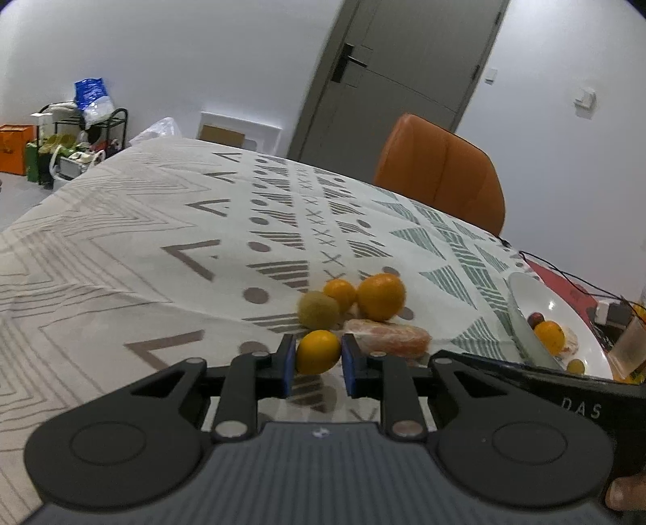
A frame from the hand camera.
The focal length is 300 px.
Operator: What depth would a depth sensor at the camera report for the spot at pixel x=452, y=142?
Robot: 75.8 cm
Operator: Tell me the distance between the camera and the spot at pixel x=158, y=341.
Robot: 14.6 cm
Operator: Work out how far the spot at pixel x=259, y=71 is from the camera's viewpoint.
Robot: 128.1 cm
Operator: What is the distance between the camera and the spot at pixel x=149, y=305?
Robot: 16.0 cm
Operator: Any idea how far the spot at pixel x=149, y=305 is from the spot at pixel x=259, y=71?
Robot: 154.4 cm
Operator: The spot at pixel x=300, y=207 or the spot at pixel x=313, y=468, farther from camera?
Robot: The spot at pixel x=300, y=207
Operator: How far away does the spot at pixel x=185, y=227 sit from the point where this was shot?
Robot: 22.7 cm
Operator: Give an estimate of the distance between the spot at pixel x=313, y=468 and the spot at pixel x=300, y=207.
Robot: 30.6 cm
